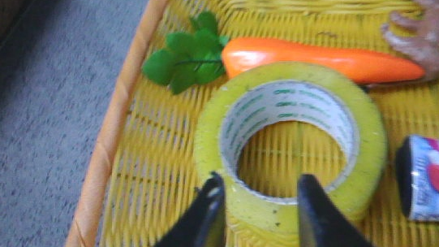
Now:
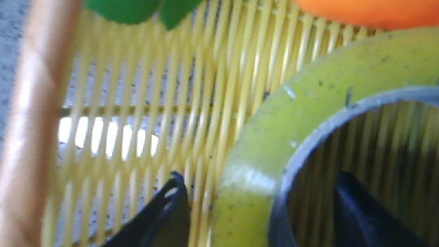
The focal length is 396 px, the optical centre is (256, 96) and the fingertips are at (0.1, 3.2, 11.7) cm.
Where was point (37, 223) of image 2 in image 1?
[113, 155]
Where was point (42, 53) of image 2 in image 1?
[125, 84]
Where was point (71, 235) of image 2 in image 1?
[125, 170]
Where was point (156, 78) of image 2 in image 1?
[167, 115]
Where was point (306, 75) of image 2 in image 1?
[230, 83]
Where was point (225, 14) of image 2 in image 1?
[201, 95]
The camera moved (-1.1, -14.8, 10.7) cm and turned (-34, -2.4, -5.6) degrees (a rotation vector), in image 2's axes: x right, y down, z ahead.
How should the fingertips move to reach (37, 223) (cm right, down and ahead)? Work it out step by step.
In image 1: (113, 155)
Lens distortion: small
Corrected for the turn = (113, 155) rotated by (34, 2.4, 5.6) degrees = (125, -108)
Shift in y = -108 - 223 = -331 px
Pixels from centre = -108 - 96 = -204 px
Depth = (focal length · move down - pixels from centre · move ahead) / shift = (396 · (-14.8) - (-204) · 10.7) / (-331) = (-5860.8 - (-2182.8)) / (-331) = -3678 / (-331) = 11.1 cm
Right of the camera = (x - centre x) · depth / focal length = (37 - 256) · 11.1 / 396 = -6.1 cm
Down from the camera = (y - centre y) · depth / focal length = (223 - 96) · 11.1 / 396 = 3.6 cm
From the fingertips = (right, down, depth) - fingertips = (-6.1, 3.6, 11.1) - (0.1, 3.2, 11.7) = (-6.2, 0.4, -0.6) cm
If I closed now, would that point be between the fingertips? no
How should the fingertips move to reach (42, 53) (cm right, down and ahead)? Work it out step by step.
In image 1: (125, 84)
Lens distortion: small
Corrected for the turn = (125, 84) rotated by (34, 2.4, 5.6) degrees = (130, -203)
Shift in y = -203 - 53 = -256 px
Pixels from centre = -203 - 96 = -299 px
Depth = (focal length · move down - pixels from centre · move ahead) / shift = (396 · (-14.8) - (-299) · 10.7) / (-256) = (-5860.8 - (-3199.3)) / (-256) = -2661.5 / (-256) = 10.4 cm
Right of the camera = (x - centre x) · depth / focal length = (42 - 256) · 10.4 / 396 = -5.6 cm
Down from the camera = (y - centre y) · depth / focal length = (53 - 96) · 10.4 / 396 = -1.1 cm
From the fingertips = (right, down, depth) - fingertips = (-5.6, -1.1, 10.4) - (0.1, 3.2, 11.7) = (-5.7, -4.3, -1.3) cm
If I closed now, would that point be between the fingertips? no
